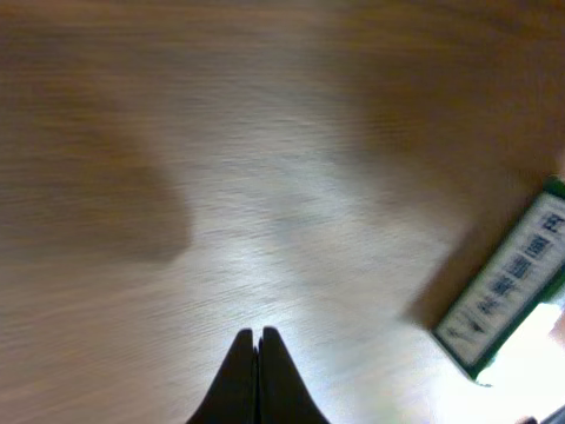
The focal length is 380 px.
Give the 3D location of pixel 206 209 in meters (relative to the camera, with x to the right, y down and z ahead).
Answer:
(-0.019, -0.001, 0.095)

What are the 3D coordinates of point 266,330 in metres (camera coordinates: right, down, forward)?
(-0.004, 0.028, 0.090)

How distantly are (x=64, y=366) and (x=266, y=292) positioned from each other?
6.1 centimetres

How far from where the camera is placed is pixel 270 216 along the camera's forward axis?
107 mm

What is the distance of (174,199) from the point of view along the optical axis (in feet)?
0.294

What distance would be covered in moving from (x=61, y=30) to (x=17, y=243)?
4.4 centimetres

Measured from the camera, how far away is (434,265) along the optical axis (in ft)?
0.556

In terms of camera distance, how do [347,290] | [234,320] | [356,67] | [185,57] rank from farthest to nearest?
[347,290], [234,320], [356,67], [185,57]

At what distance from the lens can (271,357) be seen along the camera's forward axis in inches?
2.97

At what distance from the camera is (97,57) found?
0.067 m

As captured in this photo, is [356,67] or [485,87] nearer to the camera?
[356,67]

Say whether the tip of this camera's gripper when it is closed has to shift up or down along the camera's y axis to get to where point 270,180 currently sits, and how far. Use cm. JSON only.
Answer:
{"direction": "up", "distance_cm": 4.2}

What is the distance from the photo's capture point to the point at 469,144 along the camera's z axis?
13.5cm

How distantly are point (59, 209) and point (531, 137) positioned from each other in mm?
165

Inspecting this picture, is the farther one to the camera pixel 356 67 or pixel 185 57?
pixel 356 67

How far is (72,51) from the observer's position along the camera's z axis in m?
0.064

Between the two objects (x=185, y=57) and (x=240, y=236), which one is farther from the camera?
(x=240, y=236)

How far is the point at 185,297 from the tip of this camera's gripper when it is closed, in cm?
2.6

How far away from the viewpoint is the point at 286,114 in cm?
9.3

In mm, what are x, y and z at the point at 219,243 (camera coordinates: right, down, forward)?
(-17, 8, 103)

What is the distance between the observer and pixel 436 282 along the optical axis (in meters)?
0.179

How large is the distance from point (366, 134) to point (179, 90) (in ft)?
0.180

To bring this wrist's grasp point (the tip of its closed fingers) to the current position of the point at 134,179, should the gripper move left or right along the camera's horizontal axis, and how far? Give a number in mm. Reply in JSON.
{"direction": "left", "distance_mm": 26}

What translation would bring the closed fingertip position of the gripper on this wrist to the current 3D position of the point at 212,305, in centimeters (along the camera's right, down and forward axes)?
(-1.5, -0.6, 2.0)

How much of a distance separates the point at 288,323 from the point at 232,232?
52 mm

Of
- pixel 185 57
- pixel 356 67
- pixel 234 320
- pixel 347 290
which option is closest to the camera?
pixel 185 57
